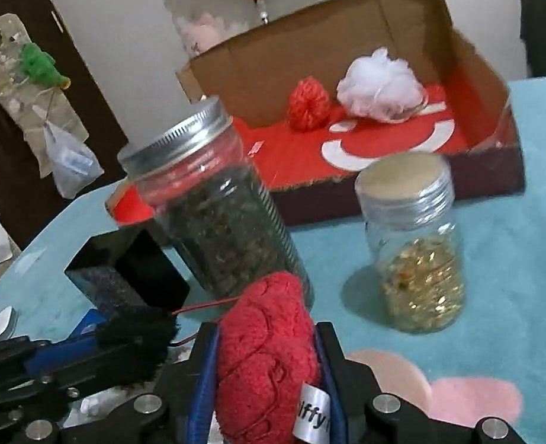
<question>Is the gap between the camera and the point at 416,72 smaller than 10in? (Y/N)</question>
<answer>N</answer>
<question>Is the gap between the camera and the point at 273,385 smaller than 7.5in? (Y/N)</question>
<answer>Y</answer>
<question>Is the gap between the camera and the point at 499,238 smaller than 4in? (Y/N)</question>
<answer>N</answer>
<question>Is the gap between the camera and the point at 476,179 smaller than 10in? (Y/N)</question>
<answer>Y</answer>
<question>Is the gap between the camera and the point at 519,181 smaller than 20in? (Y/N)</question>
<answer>Y</answer>
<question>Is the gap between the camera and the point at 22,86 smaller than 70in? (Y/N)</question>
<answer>Y</answer>
